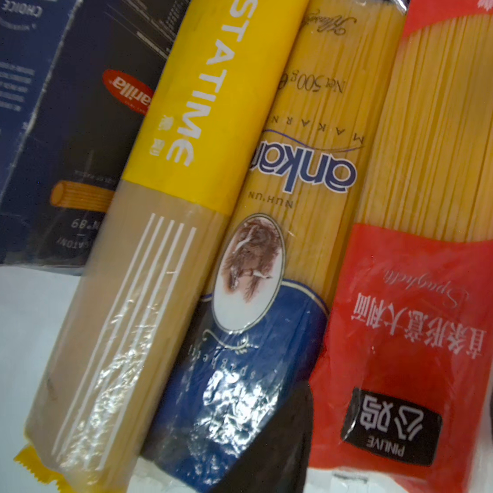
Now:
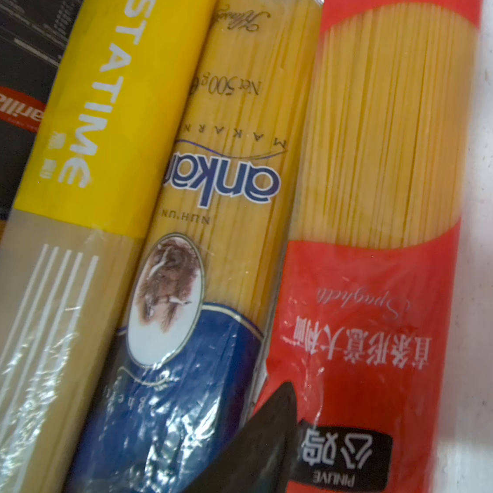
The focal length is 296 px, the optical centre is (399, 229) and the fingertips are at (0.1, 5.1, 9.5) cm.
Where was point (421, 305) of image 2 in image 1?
[479, 298]
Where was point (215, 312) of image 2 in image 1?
[292, 289]
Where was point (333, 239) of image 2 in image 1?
[400, 227]
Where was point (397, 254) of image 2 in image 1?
[460, 248]
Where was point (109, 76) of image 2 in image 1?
[214, 68]
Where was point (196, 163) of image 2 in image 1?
[283, 152]
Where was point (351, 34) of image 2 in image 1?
[431, 41]
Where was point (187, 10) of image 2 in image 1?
[283, 13]
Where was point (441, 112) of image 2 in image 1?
out of view
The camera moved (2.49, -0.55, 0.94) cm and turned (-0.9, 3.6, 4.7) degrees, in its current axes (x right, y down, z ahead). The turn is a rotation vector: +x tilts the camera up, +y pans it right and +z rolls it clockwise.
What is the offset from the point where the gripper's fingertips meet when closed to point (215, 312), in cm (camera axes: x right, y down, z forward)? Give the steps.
Match in image 1: (292, 289)
Lens distortion: small
With the camera's turn undone = (292, 289) rotated by (0.9, -3.6, -4.7) degrees = (276, 295)
Parallax in x = 276 - 215 = 61 px
Pixels from centre = 276 - 399 = -123 px
Depth = (focal length × move right - pixels from centre × move ahead) / parallax = (296 × 2.49 - (-123) × 0.94) / 61 = (737.04 - (-115.62)) / 61 = 852.66 / 61 = 14.0 cm
Right of the camera ≈ -8.7 cm
Down from the camera ≈ 3.7 cm
From the fingertips = (right, down, depth) - fingertips = (-8.7, 3.7, 14.0) - (0.1, 5.1, 9.5) = (-8.8, -1.4, 4.5) cm
Is that point where the fingertips would close? no
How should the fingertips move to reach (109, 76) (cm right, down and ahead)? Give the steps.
Match in image 1: (214, 68)
Lens distortion: small
With the camera's turn undone = (214, 68) rotated by (0.9, -3.6, -4.7) degrees = (172, 72)
Parallax in x = 172 - 109 = 63 px
Pixels from centre = 172 - 399 = -227 px
Depth = (focal length × move right - pixels from centre × move ahead) / parallax = (296 × 2.49 - (-227) × 0.94) / 63 = (737.04 - (-213.38)) / 63 = 950.42 / 63 = 15.1 cm
Right of the camera ≈ -14.9 cm
Down from the camera ≈ -7.4 cm
From the fingertips = (right, down, depth) - fingertips = (-14.9, -7.4, 15.1) - (0.1, 5.1, 9.5) = (-15.0, -12.5, 5.6) cm
Is that point where the fingertips would close? no
